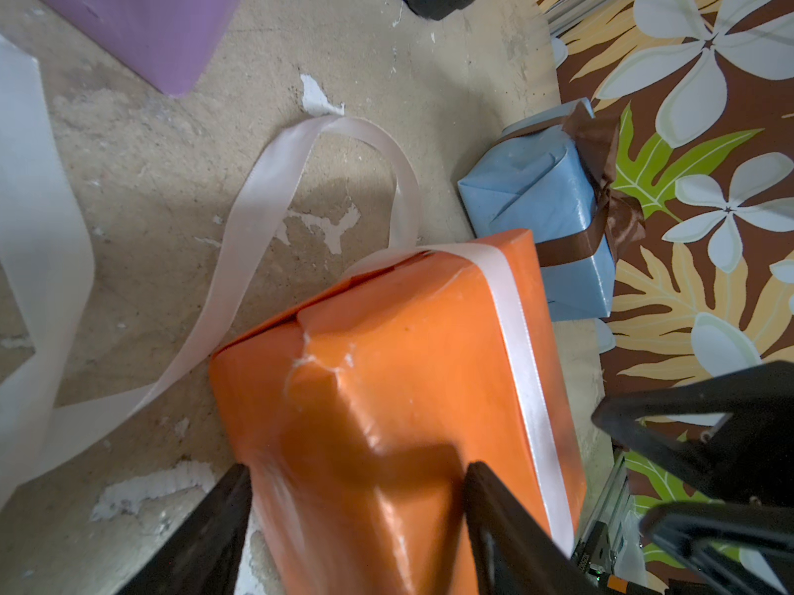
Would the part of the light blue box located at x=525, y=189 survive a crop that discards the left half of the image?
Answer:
yes
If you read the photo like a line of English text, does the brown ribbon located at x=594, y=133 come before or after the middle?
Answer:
after
